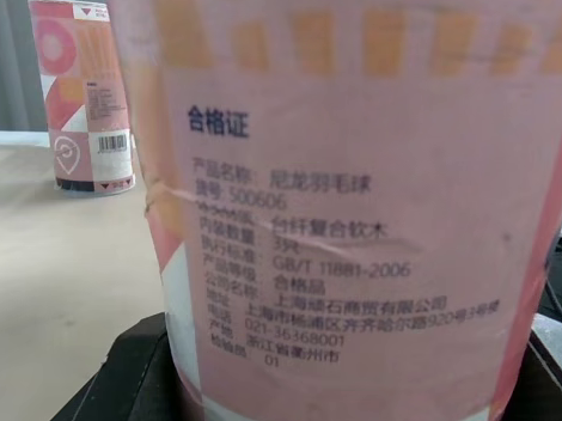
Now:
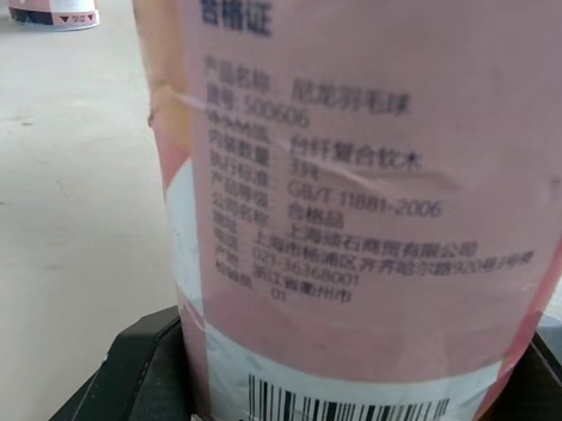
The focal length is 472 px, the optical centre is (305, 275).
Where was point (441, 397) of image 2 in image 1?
moved
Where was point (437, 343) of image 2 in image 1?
moved
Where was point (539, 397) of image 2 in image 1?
on the gripper
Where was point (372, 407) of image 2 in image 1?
moved
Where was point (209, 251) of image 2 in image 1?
moved
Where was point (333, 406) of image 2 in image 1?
moved
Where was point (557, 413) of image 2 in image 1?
on the gripper
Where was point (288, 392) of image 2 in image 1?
moved
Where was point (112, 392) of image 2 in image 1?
on the gripper
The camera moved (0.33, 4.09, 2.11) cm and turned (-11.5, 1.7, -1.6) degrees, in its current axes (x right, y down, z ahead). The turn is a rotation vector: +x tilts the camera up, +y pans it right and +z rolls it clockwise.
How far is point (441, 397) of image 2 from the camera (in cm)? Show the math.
Match in image 1: it moved, so can't triangulate
Depth by eye ≈ 6.2 cm
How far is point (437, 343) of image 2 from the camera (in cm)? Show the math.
Match in image 1: it moved, so can't triangulate
Depth by eye ≈ 5.7 cm
